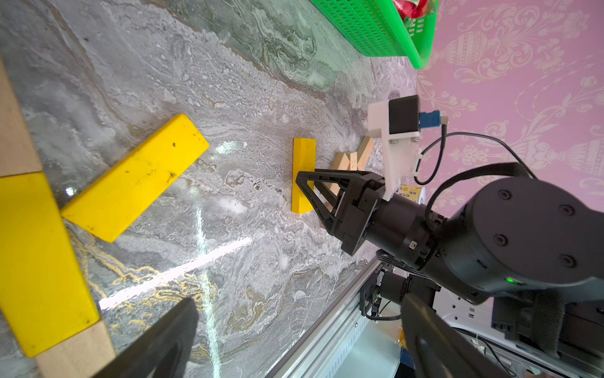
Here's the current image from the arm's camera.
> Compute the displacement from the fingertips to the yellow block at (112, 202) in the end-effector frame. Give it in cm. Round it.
12 centimeters left, 2 centimeters up, 5 centimeters forward
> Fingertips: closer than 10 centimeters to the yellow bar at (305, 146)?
no
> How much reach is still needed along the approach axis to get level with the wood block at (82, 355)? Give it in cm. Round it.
1 centimeter
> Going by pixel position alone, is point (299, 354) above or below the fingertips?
below
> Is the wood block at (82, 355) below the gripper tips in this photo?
yes
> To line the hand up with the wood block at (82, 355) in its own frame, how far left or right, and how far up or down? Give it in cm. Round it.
13 centimeters left, 6 centimeters down
